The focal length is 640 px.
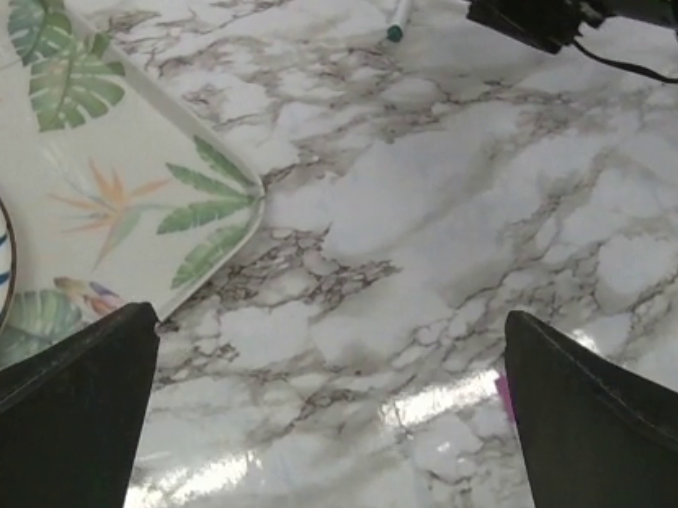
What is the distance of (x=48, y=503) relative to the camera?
0.329 ft

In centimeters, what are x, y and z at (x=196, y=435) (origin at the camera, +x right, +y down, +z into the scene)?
(-8.6, 11.0, 39.0)

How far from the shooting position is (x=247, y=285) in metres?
0.428

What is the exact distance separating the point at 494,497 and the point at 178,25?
412mm

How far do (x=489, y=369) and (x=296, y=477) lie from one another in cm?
14.1

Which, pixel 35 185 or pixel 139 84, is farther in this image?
pixel 139 84

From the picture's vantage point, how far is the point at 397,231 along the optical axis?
451 mm

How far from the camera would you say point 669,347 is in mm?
434

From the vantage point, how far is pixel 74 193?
43.5 cm

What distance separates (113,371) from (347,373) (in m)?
0.294

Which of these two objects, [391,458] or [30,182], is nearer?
[391,458]

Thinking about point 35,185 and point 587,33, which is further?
point 587,33

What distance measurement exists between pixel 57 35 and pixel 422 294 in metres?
0.336

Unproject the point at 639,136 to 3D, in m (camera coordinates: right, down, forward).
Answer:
(0.238, -0.093, 0.498)

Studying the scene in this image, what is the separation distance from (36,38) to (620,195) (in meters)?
0.455

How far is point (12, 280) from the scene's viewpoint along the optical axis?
1.284 ft

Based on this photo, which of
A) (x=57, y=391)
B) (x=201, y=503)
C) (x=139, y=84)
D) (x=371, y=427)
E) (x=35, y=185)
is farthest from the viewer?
(x=139, y=84)

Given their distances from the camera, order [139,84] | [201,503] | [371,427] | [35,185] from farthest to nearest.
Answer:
1. [139,84]
2. [35,185]
3. [371,427]
4. [201,503]

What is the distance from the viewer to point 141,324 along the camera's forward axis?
144 millimetres

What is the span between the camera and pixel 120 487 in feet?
0.428

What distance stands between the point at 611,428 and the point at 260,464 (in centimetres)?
32.9

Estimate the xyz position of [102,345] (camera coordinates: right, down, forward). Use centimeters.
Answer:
(-4.5, 1.7, 12.2)

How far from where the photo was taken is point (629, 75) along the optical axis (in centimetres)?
52.0
